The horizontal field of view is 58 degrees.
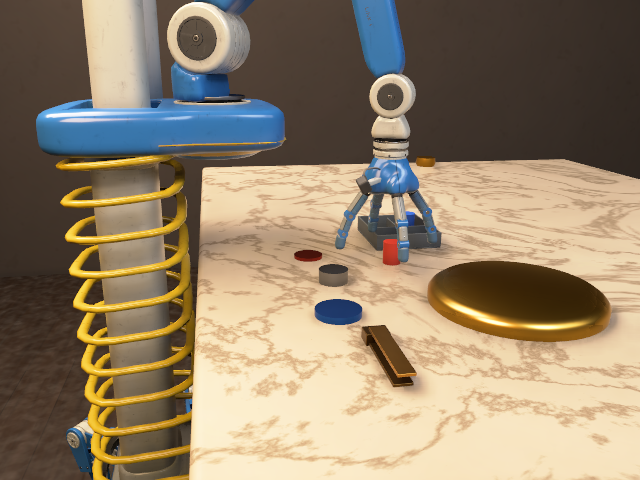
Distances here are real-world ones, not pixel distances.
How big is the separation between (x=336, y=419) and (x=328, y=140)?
2659mm

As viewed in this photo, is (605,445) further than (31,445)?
No

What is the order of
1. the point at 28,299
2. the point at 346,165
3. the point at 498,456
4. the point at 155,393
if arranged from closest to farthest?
the point at 498,456
the point at 155,393
the point at 346,165
the point at 28,299

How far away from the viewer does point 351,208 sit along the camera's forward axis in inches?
39.28

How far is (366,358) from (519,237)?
63.3 centimetres

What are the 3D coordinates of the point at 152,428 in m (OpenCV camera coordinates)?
(-0.304, 0.342, 1.047)

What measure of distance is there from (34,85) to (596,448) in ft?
9.663

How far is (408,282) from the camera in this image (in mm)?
945

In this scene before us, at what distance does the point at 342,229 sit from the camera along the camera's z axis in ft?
3.299

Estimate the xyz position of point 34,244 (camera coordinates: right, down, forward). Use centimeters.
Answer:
(-149.0, 2.3, 300.9)

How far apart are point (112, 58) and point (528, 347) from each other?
0.755 m

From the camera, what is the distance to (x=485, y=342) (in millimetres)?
742

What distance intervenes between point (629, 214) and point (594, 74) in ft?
7.447

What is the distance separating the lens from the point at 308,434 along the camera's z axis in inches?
21.83

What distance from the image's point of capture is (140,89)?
952mm

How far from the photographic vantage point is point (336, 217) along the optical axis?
52.93 inches

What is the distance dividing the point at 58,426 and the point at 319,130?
1943mm

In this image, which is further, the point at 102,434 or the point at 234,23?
the point at 102,434

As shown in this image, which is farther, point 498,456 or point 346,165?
point 346,165

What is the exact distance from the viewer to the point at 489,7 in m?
3.091

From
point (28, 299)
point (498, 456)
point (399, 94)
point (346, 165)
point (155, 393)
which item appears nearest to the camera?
point (498, 456)

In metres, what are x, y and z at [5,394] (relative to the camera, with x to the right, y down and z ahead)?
(-1.068, 0.525, 1.959)

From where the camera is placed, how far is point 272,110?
0.961 m
